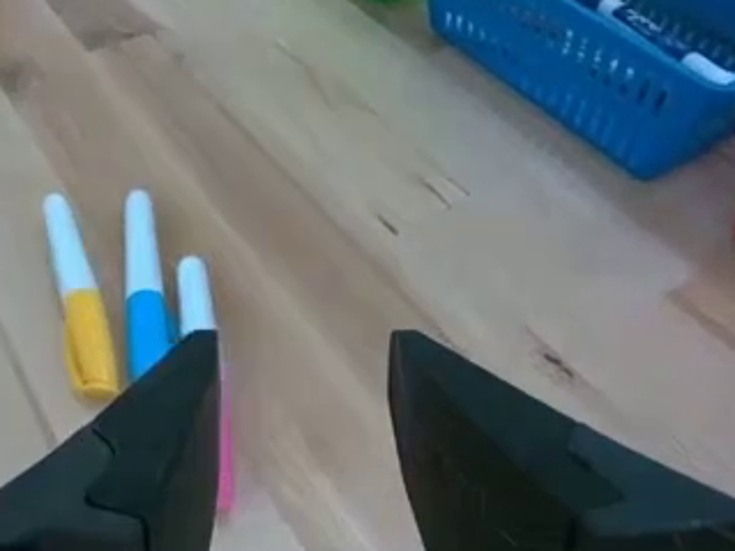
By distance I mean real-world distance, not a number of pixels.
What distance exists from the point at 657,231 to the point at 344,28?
16.8 cm

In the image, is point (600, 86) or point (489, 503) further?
point (600, 86)

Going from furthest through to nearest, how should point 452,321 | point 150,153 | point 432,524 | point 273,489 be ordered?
1. point 150,153
2. point 452,321
3. point 273,489
4. point 432,524

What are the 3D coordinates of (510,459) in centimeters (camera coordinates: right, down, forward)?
(1.2, 1.7, 7.3)

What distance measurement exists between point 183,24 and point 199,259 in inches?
6.12

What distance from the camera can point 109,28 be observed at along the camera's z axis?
1.119ft

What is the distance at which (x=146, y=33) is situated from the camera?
1.120 feet

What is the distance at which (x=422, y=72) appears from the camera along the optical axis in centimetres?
34.6

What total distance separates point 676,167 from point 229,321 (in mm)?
194

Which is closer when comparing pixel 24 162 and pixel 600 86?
pixel 24 162

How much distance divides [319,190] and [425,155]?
49mm

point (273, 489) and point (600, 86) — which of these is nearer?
point (273, 489)

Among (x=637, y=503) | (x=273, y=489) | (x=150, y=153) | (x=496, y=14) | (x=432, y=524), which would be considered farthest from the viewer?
(x=496, y=14)

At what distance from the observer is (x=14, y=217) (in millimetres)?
261

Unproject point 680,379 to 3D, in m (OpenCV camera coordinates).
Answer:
(0.097, 0.032, 0.259)

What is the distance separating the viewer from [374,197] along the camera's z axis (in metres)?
0.292

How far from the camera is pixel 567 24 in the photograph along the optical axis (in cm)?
29.5

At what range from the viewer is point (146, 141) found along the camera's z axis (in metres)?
0.296

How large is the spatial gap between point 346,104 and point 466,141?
5.3 cm

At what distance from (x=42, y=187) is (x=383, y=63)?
0.165 m

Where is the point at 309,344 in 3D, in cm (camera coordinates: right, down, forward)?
(-2.0, 2.2, 24.6)

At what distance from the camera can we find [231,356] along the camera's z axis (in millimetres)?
239

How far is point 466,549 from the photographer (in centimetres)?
8.4
